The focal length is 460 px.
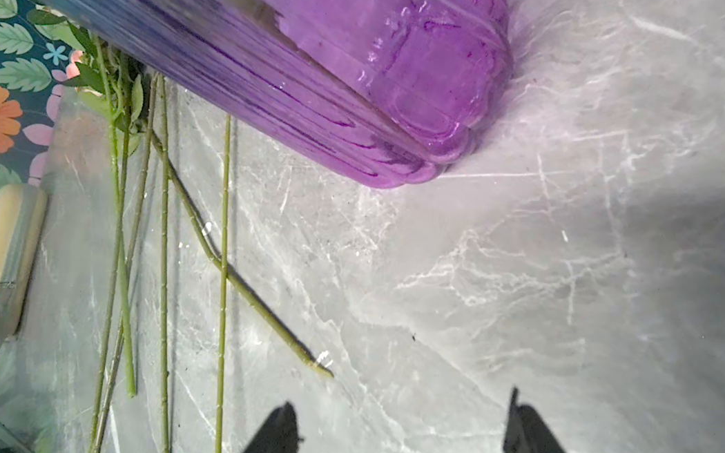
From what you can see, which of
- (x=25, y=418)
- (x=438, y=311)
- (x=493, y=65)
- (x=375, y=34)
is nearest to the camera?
(x=375, y=34)

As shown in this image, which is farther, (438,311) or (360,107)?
(438,311)

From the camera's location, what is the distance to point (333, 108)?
15.0cm

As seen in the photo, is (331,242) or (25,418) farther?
(25,418)

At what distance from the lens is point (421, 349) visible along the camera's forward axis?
20.3 cm

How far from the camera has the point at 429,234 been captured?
208mm

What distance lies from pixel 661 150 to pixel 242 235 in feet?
0.80

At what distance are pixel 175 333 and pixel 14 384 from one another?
0.37 meters

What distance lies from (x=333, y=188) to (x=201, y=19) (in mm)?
140

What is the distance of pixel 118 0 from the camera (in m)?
0.12

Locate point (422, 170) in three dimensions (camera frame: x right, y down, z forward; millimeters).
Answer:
(27, -23, 197)

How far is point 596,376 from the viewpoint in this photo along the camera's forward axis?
0.15 meters

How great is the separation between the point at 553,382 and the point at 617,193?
0.214ft

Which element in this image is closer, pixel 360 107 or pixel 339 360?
pixel 360 107

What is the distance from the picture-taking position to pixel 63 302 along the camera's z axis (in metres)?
0.53

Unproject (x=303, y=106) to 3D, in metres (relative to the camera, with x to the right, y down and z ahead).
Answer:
(-0.018, -0.037, 0.149)

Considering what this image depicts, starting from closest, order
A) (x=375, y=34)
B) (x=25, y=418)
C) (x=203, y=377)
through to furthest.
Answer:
(x=375, y=34), (x=203, y=377), (x=25, y=418)

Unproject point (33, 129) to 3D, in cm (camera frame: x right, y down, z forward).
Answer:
(-50.7, -14.7, 75.0)

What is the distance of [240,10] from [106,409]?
37.9 centimetres

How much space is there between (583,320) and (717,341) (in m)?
0.04

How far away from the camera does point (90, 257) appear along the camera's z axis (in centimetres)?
49.4

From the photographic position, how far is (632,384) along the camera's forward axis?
14.6 centimetres

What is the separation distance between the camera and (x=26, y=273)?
0.62 m
